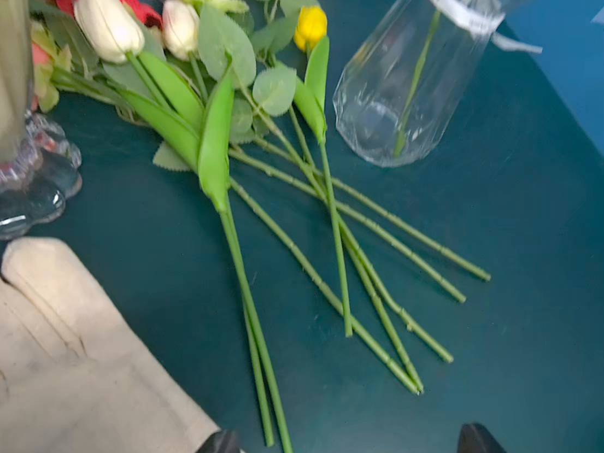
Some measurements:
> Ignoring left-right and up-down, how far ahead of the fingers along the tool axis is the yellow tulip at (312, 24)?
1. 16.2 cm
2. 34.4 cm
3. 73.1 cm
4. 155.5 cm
2.
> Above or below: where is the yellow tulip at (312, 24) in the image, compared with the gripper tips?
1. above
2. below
1.
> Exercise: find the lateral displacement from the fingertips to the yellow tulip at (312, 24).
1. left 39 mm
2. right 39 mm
1.
